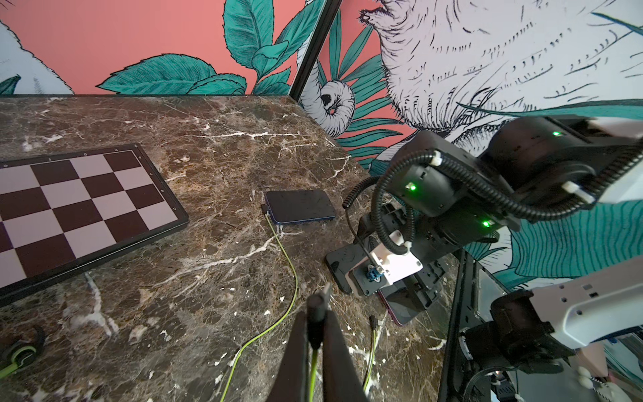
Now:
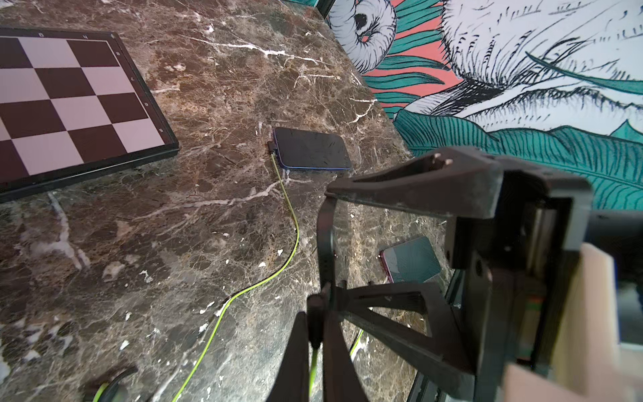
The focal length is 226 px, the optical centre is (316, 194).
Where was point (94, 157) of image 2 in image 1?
[124, 237]
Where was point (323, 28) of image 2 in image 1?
[297, 109]
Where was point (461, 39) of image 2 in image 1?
[406, 100]
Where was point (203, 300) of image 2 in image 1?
[217, 352]
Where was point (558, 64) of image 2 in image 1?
[482, 107]
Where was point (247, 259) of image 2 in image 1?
[253, 309]
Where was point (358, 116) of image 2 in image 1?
[336, 171]
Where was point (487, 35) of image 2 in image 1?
[424, 95]
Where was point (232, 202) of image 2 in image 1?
[236, 260]
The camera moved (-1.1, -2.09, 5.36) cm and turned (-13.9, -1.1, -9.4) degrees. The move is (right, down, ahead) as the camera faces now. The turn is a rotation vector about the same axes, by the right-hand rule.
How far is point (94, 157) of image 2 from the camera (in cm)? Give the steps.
In image 1: (124, 237)
Lens distortion: small
Corrected for the turn = (124, 237) rotated by (13.9, 1.1, 9.4) degrees = (131, 151)
Disparity in x = 131 - 94 = 37 px
Pixels from centre = 131 - 316 = -185 px
Depth = (focal length × move right - pixels from centre × move ahead) / disparity = (226 × (-1.1) - (-185) × 5.36) / 37 = (-248.6 - (-991.6)) / 37 = 743 / 37 = 20.1 cm
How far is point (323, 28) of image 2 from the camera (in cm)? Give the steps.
In image 1: (297, 109)
Lens distortion: small, but non-square pixels can throw off triangulation
Depth ≈ 60.5 cm
